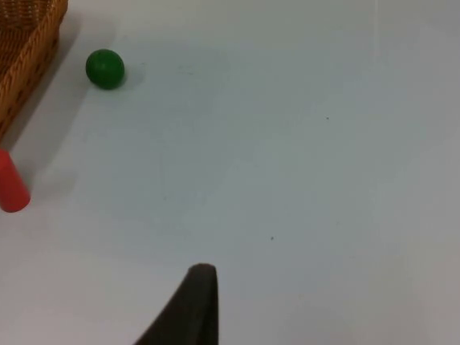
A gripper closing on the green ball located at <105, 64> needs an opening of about forty-one millimetres.
